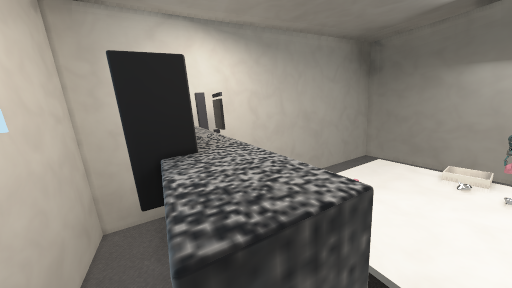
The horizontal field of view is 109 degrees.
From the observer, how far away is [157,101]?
140mm

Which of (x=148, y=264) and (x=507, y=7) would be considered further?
(x=507, y=7)

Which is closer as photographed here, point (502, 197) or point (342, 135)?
point (502, 197)

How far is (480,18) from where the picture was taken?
3162 millimetres

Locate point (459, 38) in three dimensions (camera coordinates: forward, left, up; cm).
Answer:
(340.9, -376.0, 194.9)

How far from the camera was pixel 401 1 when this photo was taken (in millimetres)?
2751

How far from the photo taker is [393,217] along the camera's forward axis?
144.0cm

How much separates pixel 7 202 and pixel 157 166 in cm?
191.4

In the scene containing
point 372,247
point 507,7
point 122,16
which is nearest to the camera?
point 372,247

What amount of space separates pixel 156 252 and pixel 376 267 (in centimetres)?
231.7

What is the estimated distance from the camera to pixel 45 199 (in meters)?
1.576

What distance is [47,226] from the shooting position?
1.540m

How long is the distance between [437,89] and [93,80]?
5.967m

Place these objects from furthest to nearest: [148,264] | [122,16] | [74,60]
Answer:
1. [122,16]
2. [74,60]
3. [148,264]

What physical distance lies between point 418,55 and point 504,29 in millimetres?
1116

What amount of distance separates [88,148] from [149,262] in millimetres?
1650

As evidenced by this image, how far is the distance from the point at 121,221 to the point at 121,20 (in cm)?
276.4

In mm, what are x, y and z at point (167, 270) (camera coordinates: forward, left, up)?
(1971, 945, -1351)

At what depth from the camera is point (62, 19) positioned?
213.3cm

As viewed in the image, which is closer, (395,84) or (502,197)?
(502,197)

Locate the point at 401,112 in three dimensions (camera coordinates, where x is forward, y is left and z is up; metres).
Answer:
(4.404, -3.473, 0.752)

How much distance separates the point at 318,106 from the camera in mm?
4211

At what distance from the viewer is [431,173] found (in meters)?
2.163
